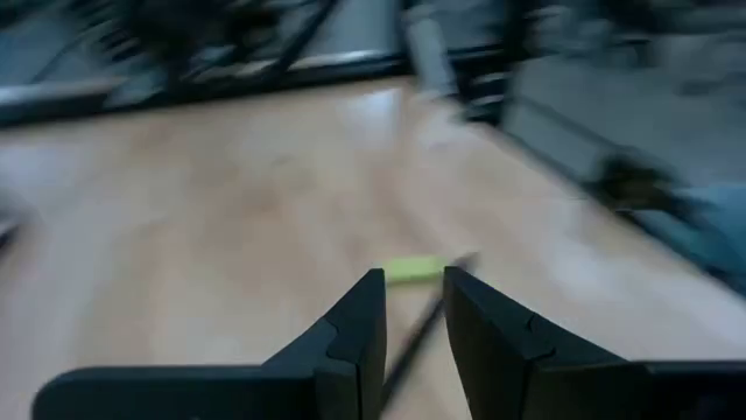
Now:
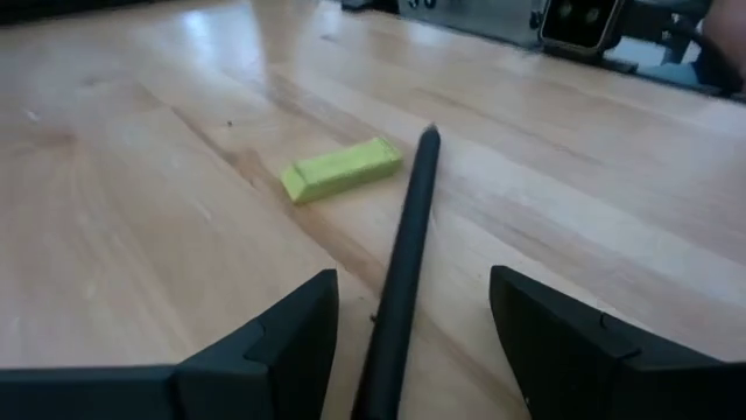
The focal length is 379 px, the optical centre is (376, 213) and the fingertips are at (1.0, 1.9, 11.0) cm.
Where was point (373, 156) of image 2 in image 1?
[423, 269]
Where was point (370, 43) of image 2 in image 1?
[466, 160]
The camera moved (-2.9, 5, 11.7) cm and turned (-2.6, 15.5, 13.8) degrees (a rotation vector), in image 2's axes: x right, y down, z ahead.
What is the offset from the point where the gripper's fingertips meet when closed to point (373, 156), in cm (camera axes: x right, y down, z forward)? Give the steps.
Same point in image 1: (423, 269)
Lens distortion: small
With the camera's turn undone = (423, 269) rotated by (2.6, -15.5, -13.8) degrees = (331, 251)
Disparity in y = 251 - 156 = 95 px
Pixels from centre = 251 - 213 = 38 px
Depth = (focal length × move down - pixels from centre × move ahead) / disparity = (379 × 5 - 38 × 11.7) / 95 = (1895 - 444.6) / 95 = 1450.4 / 95 = 15.3 cm
Right of the camera = (x - centre x) × depth / focal length = (373 - 376) × 15.3 / 379 = -0.1 cm
Down from the camera = (y - centre y) × depth / focal length = (156 - 213) × 15.3 / 379 = -2.3 cm
From the fingertips = (right, down, depth) - fingertips = (-0.1, -2.3, 15.3) - (1.0, 1.9, 11.0) = (-1.1, -4.2, 4.3) cm
Between the fingers? no
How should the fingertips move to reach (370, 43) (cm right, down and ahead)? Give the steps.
Same point in image 1: (466, 160)
Lens distortion: small
With the camera's turn undone = (466, 160) rotated by (2.6, -15.5, -13.8) degrees = (346, 136)
Disparity in y = 136 - 43 = 93 px
Pixels from centre = 136 - 213 = -77 px
Depth = (focal length × move down - pixels from centre × move ahead) / disparity = (379 × 5 - (-77) × 11.7) / 93 = (1895 - (-900.9)) / 93 = 2795.9 / 93 = 30.1 cm
Right of the camera = (x - centre x) × depth / focal length = (370 - 376) × 30.1 / 379 = -0.5 cm
Down from the camera = (y - centre y) × depth / focal length = (43 - 213) × 30.1 / 379 = -13.5 cm
From the fingertips = (right, down, depth) - fingertips = (-0.5, -13.5, 30.1) - (1.0, 1.9, 11.0) = (-1.5, -15.4, 19.1) cm
Between the fingers? no
